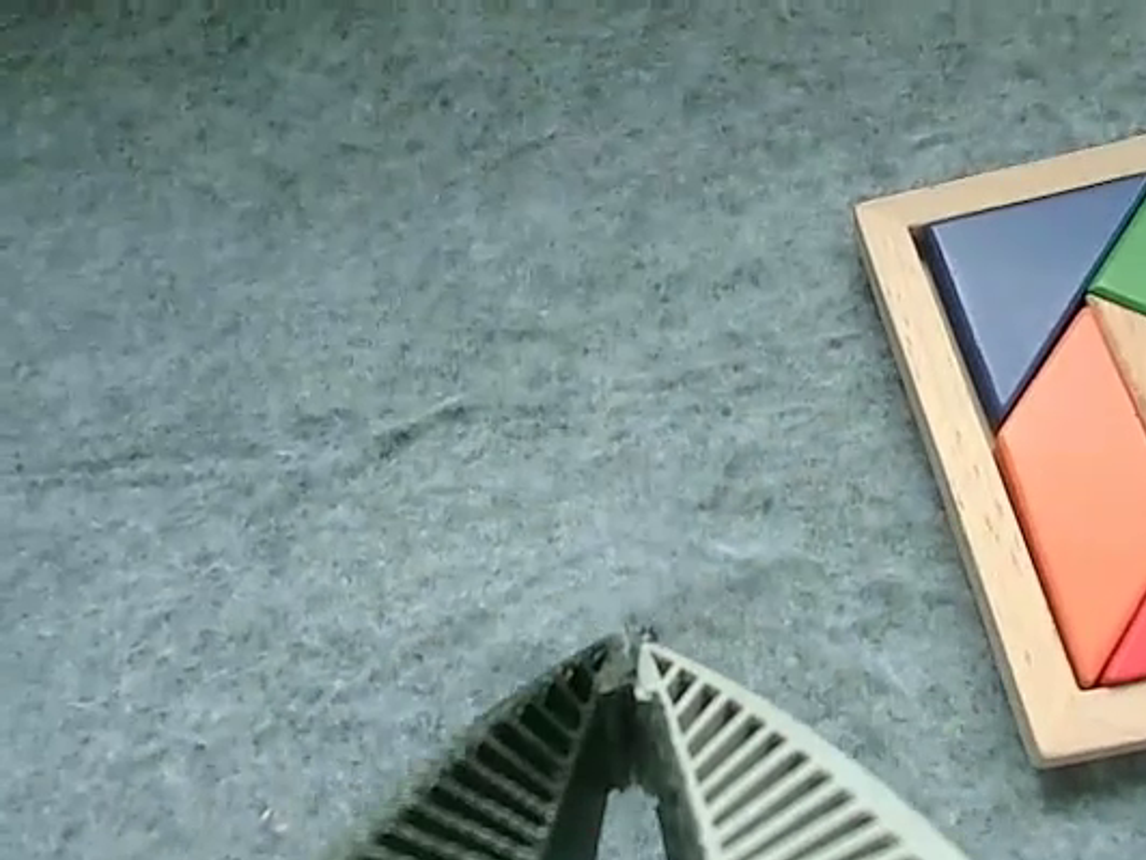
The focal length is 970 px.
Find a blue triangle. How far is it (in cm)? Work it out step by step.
Location: (1013, 268)
Edge pixels: (944, 222), (1076, 304)
Apparent size = √((1076 − 944)² + (304 − 222)²) = 155 px
Real size ≈ 3.2 cm
Distance = focal length × real size ÷ apparent size = 970 × 3.2 ÷ 155 = 20.0 cm
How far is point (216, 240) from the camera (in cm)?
24.5
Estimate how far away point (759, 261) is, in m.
0.22
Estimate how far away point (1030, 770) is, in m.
0.16
